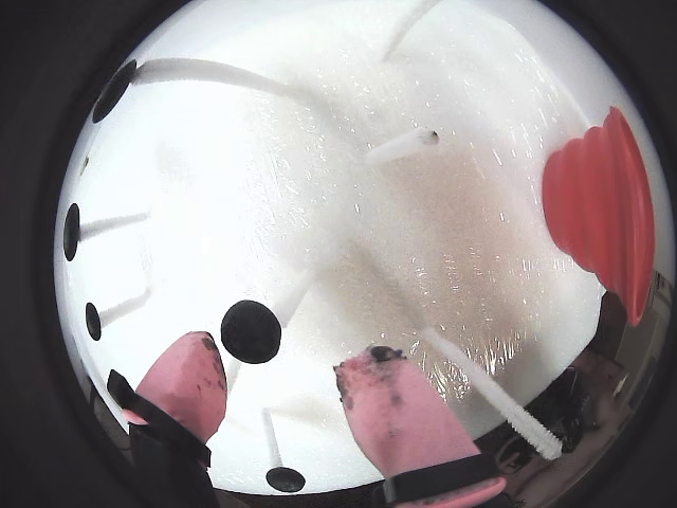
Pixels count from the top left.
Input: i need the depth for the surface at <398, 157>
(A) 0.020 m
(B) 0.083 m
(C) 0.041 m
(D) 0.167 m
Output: (D) 0.167 m
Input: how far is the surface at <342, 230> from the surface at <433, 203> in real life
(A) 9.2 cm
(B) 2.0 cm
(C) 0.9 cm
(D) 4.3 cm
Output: (D) 4.3 cm
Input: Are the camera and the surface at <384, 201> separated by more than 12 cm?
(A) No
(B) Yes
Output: (B) Yes
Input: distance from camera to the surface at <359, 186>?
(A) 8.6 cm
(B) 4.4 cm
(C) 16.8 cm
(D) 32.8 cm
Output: (C) 16.8 cm
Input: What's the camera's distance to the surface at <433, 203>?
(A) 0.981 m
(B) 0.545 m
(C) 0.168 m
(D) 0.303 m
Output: (C) 0.168 m
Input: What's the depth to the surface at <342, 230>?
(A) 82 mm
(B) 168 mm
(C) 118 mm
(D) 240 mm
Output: (B) 168 mm
